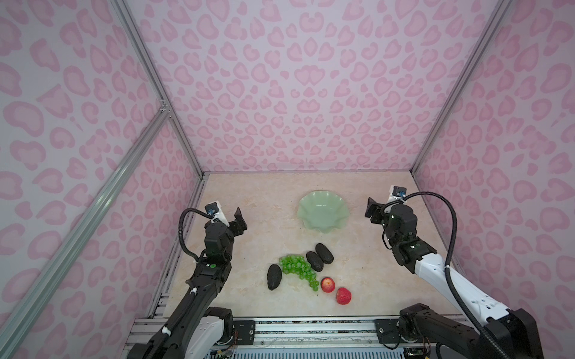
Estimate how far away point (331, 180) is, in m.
1.197
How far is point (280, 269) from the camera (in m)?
0.859
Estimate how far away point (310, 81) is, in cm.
91.1
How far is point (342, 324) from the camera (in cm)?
77.4
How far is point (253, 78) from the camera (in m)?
0.899
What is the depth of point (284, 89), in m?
0.931
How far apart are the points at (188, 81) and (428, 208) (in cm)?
123.9
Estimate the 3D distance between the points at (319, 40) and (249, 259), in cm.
87.5
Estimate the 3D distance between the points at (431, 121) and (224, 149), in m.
1.010
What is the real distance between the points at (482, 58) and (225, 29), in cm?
91.4
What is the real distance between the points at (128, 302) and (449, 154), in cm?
138.2
